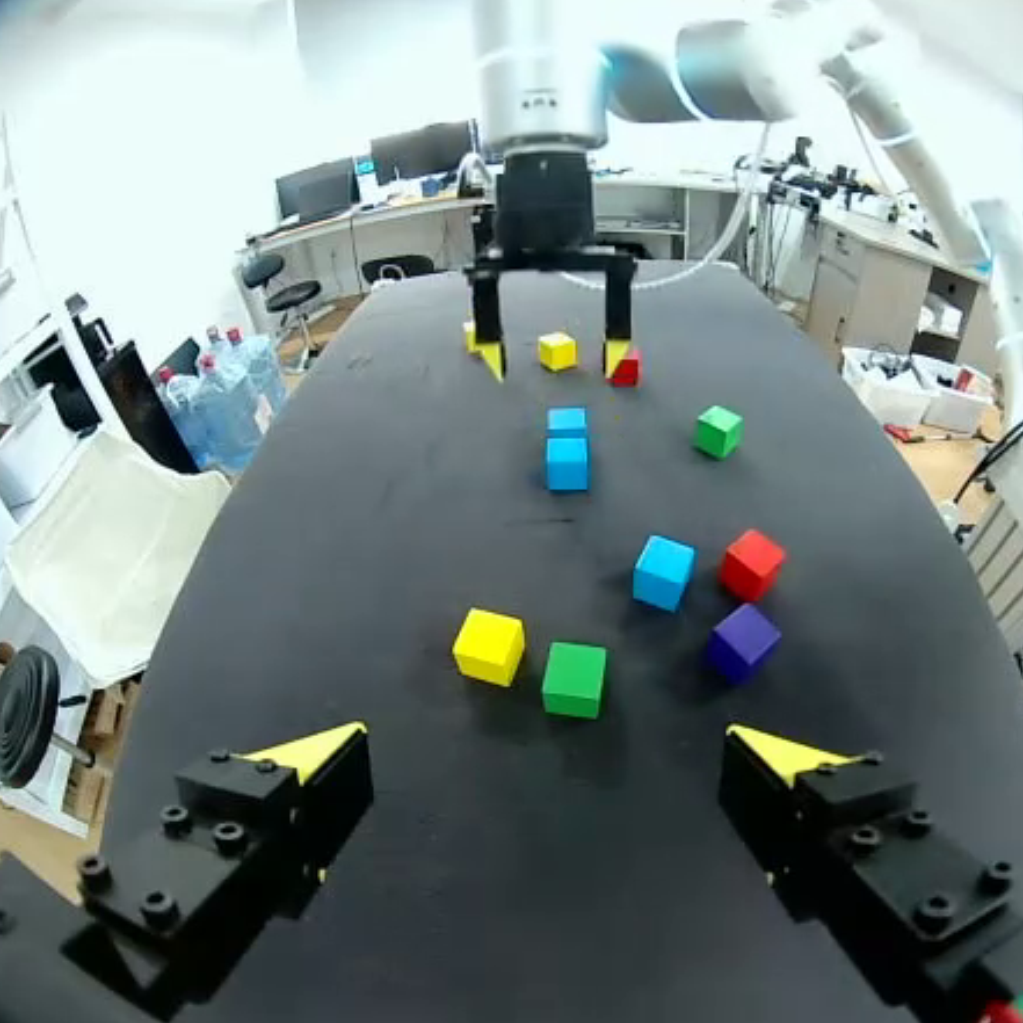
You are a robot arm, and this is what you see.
Were this image turned on its side clockwise, would the yellow cube at (488,648) be shown below or above the red cube at (750,562)?
Answer: above
Would the yellow cube at (488,648) have to shift left in the image to move horizontally toward the purple cube at (745,636)?
Answer: no
Imagine arms parked at each side of the frame. Which arm, right or left, would need to stretch more to reach the red cube at (750,562)?
Answer: left
To set a block down between the green cube at (576,666) and the purple cube at (745,636) in the image, which side of the purple cube at (745,636) should it go on, right or left?
Answer: left
